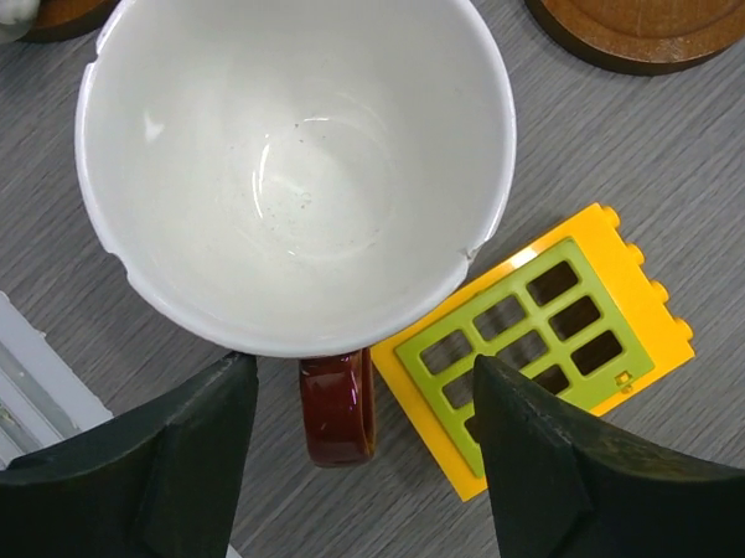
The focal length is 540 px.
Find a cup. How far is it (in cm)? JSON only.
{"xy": [294, 137], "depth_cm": 19.5}
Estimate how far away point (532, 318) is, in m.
0.183
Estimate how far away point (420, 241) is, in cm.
15.9
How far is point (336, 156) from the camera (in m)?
0.195
